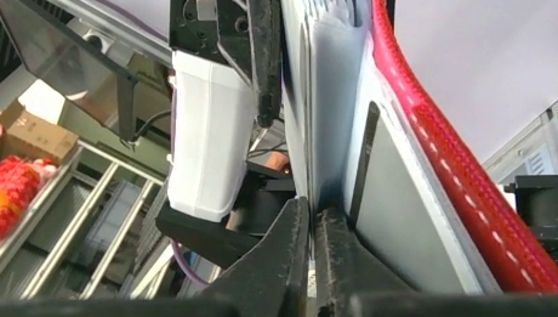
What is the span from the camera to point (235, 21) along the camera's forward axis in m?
0.19

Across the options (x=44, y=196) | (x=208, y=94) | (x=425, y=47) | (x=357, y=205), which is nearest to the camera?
(x=357, y=205)

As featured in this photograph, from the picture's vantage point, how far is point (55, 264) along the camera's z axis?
386.0 cm

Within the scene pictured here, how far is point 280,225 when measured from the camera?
121 millimetres

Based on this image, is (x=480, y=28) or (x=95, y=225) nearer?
(x=480, y=28)

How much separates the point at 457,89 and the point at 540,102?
0.11 metres

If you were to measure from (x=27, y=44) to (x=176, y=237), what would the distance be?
43.6 centimetres

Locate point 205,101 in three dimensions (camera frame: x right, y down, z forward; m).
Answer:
(-0.050, -0.040, 0.372)

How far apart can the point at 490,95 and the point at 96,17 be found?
1.786ft

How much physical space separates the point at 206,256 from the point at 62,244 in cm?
381.8

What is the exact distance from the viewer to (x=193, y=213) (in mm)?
432

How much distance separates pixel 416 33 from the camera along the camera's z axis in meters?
0.66

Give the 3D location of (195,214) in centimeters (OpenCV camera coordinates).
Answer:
(-6.6, 4.5, 43.2)

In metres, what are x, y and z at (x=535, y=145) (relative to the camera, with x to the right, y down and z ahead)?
(0.345, -0.018, 0.678)

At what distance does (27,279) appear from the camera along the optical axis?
3830 mm

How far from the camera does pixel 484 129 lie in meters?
0.74

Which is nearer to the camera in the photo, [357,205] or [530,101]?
[357,205]

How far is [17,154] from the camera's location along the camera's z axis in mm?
4146

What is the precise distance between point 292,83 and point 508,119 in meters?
0.67

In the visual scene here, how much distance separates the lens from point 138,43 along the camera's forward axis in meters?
0.73

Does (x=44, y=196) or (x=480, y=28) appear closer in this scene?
(x=480, y=28)

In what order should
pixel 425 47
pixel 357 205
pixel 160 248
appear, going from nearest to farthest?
pixel 357 205
pixel 425 47
pixel 160 248

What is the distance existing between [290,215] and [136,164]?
14.651ft
